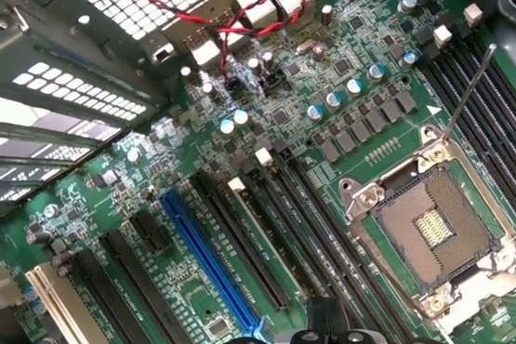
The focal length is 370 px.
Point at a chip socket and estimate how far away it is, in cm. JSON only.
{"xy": [429, 219], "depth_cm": 20.9}
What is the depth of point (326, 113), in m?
0.21
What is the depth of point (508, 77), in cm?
21.1
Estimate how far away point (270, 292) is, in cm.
20.1
